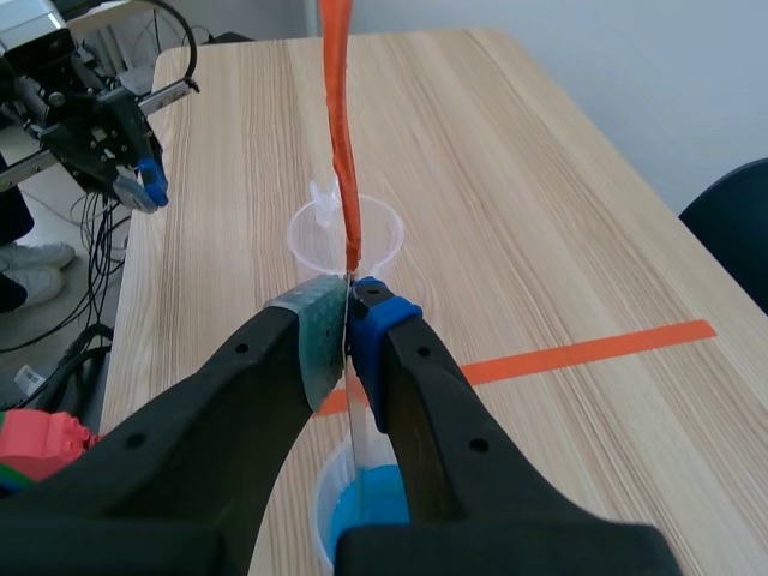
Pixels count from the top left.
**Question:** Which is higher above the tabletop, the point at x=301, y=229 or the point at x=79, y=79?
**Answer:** the point at x=79, y=79

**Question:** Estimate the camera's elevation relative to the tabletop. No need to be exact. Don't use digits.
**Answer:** thirty-six centimetres

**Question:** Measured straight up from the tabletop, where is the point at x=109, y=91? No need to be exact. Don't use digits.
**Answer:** eighteen centimetres

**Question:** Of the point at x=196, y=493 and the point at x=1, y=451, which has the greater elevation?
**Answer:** the point at x=196, y=493

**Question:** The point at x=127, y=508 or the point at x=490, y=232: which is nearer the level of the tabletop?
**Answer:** the point at x=490, y=232

